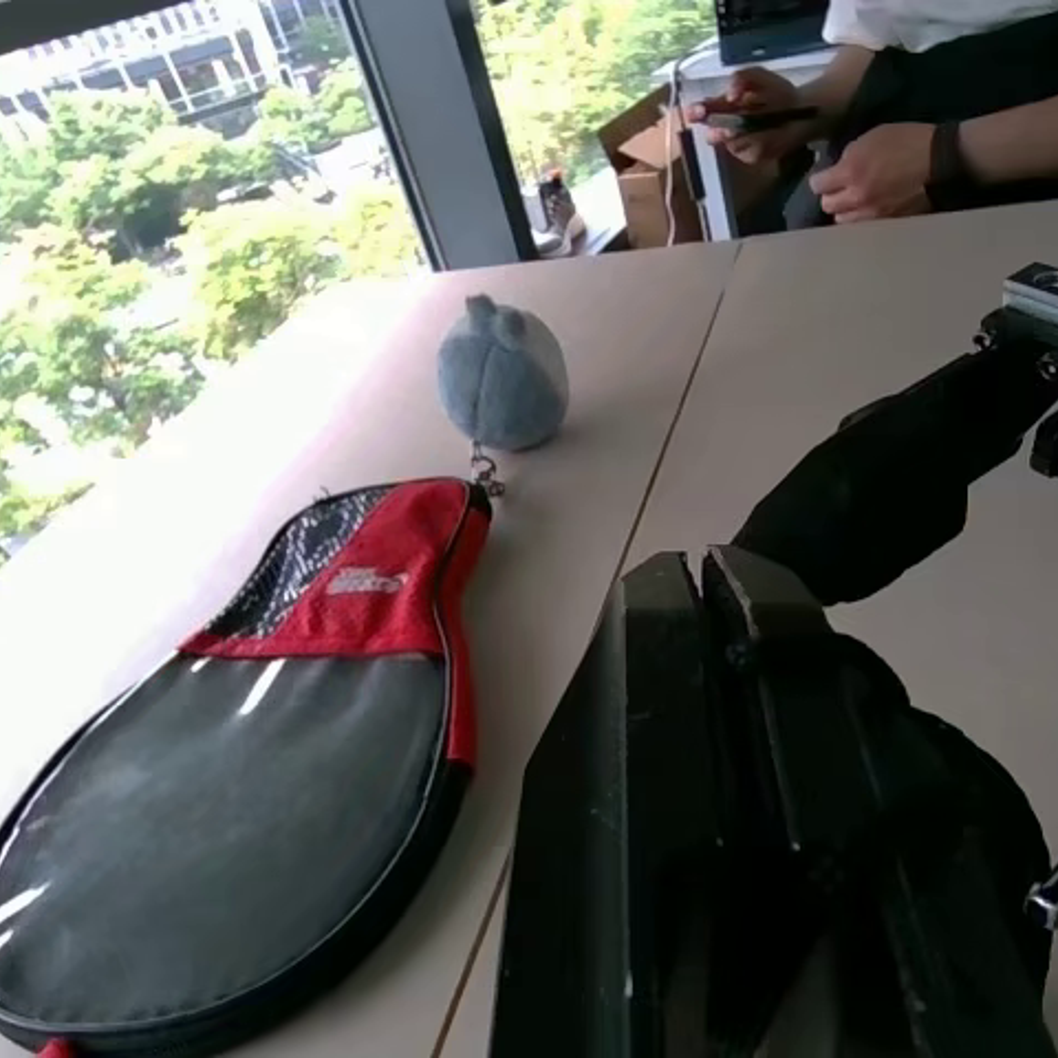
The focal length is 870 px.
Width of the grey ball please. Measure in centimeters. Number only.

6.6

